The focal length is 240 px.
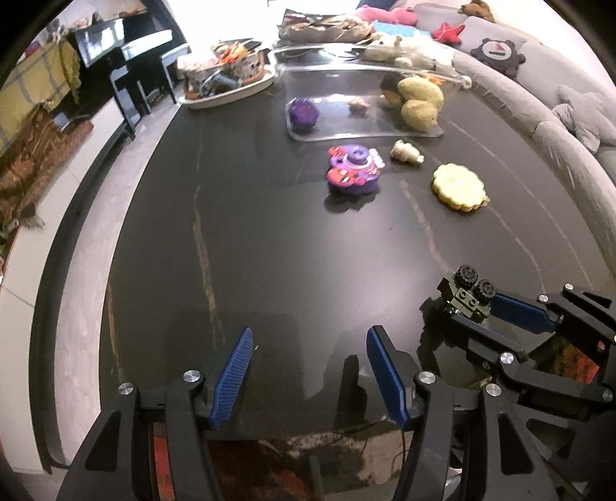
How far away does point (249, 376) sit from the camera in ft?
0.44

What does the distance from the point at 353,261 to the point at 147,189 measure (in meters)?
0.26

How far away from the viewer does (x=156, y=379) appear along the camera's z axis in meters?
0.13

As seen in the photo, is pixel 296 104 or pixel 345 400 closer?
pixel 345 400

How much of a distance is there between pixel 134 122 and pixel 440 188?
7.248 feet

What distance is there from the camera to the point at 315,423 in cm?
11.8

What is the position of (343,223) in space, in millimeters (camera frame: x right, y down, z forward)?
(29, -22, 194)

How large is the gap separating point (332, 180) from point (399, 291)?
4.02 inches

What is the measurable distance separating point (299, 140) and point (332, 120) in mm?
50

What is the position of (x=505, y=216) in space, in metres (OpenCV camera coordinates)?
(0.215, -0.042, 0.193)

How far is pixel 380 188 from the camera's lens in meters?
0.21

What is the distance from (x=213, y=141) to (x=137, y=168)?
112.2 cm

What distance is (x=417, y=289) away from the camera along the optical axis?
0.523 ft

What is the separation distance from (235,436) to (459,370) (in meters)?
0.16

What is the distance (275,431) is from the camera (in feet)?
0.38

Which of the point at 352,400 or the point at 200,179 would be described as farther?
the point at 200,179

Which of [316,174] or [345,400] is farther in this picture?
[316,174]

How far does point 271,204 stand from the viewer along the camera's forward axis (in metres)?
0.21

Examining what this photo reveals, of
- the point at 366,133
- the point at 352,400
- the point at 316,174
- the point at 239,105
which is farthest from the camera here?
the point at 239,105

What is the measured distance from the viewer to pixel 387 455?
0.37 meters

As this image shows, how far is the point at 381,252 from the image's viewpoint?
17.7 cm

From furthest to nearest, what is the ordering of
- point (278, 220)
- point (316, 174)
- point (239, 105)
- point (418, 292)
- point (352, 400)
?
1. point (239, 105)
2. point (316, 174)
3. point (278, 220)
4. point (418, 292)
5. point (352, 400)

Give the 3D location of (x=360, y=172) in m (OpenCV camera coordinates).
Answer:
(0.045, -0.069, 0.199)
